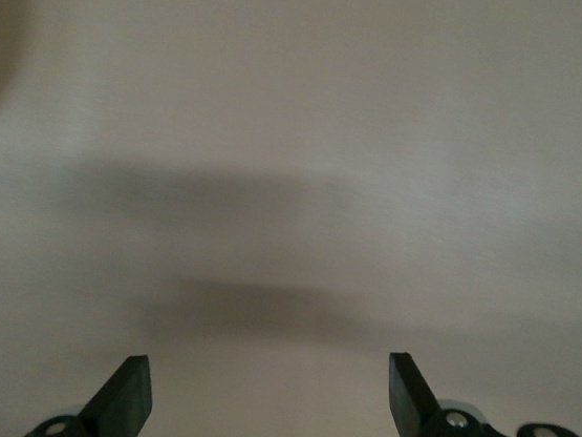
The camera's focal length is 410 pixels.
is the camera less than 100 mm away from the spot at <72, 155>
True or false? False
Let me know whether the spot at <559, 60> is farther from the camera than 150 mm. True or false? True
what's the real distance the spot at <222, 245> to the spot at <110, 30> Around 152 mm, point to point.
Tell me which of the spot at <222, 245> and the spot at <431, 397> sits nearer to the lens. The spot at <431, 397> is in front.
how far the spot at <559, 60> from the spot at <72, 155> I'd say 306 mm.
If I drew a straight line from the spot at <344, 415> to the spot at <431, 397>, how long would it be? Best guess: 156 mm.
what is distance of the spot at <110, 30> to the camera Roughly 253 mm from the viewpoint.
